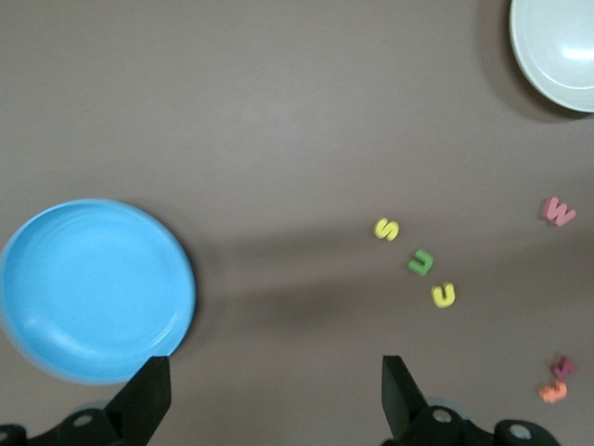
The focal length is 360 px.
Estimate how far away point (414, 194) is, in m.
0.400
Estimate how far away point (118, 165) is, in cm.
38.0
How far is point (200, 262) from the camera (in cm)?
39.9
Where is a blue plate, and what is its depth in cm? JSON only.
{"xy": [97, 290], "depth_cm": 39.2}
